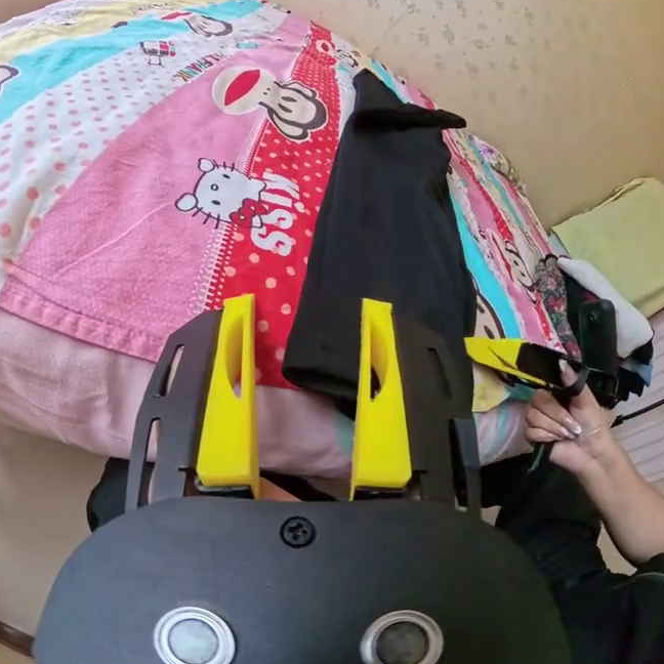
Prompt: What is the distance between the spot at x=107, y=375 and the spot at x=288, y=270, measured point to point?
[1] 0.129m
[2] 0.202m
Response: [1]

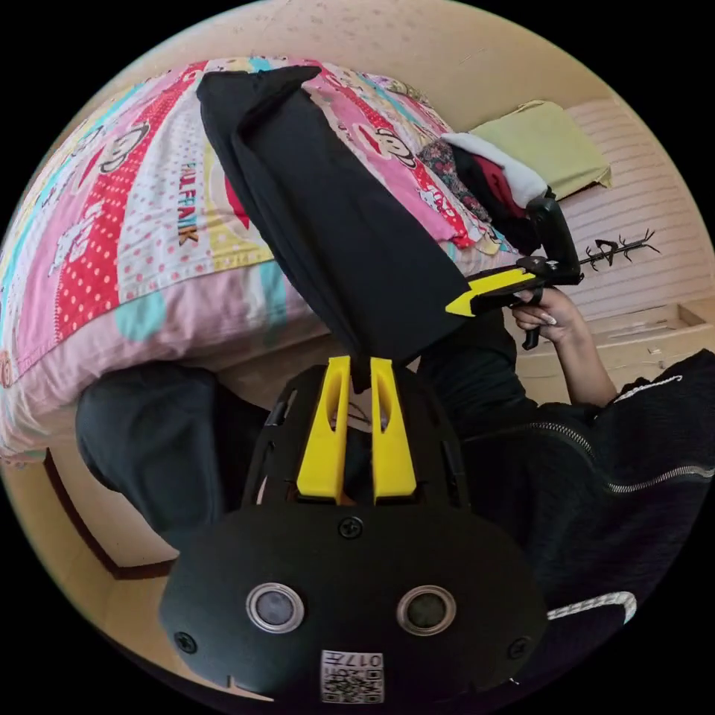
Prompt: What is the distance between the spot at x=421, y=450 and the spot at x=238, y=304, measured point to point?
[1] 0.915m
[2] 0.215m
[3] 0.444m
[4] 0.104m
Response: [2]

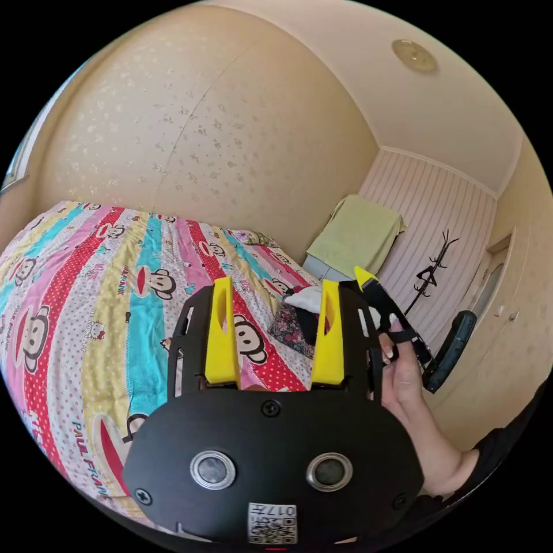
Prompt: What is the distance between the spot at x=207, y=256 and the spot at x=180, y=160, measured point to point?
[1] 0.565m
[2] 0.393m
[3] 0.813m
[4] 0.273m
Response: [3]

